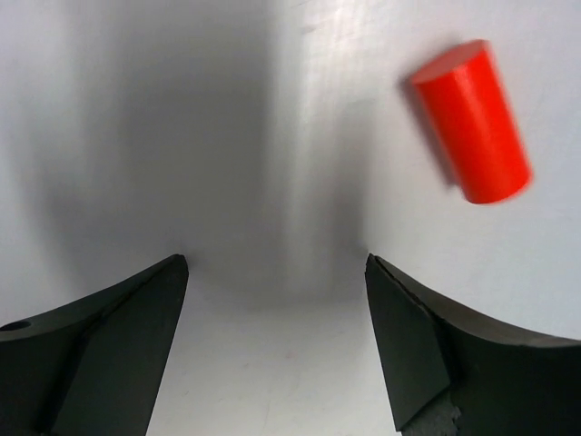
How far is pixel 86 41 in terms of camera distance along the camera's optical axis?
11.2cm

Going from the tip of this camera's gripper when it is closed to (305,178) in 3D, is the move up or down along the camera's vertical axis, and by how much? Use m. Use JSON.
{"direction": "up", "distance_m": 0.034}

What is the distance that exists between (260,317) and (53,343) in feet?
0.344

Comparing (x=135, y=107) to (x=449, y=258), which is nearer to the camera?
(x=135, y=107)

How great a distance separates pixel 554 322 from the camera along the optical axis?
0.585ft

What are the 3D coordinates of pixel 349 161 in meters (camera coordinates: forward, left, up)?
(0.135, -0.022, 0.024)

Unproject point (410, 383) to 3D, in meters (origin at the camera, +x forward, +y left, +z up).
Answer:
(0.094, -0.032, -0.043)

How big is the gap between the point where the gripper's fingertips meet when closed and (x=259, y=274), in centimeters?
1.0

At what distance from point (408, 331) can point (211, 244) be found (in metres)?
0.084

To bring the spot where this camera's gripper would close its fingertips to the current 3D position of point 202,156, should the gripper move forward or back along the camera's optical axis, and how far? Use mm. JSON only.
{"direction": "back", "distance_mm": 19}

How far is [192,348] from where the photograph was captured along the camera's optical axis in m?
0.168

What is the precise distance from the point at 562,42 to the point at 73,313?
0.569 feet

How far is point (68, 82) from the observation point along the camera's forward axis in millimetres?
117

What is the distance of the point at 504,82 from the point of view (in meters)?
0.127

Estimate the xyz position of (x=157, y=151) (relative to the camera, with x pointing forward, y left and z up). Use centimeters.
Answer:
(12.8, 4.8, 2.6)

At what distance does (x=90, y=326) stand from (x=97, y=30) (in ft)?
0.301

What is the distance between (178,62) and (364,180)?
0.079 meters

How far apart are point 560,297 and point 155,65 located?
20.5 centimetres

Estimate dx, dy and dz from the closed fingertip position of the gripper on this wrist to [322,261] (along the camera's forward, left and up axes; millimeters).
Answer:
(4, -20, 0)

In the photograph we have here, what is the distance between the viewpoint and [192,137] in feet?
0.418

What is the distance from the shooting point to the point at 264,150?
0.430 feet

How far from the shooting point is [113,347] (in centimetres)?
8.7

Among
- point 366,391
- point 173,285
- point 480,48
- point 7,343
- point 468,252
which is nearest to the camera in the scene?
point 7,343

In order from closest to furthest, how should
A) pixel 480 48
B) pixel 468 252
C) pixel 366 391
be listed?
1. pixel 480 48
2. pixel 468 252
3. pixel 366 391

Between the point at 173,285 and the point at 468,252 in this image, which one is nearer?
the point at 173,285

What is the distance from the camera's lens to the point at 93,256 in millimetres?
144

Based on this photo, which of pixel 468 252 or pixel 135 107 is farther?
pixel 468 252
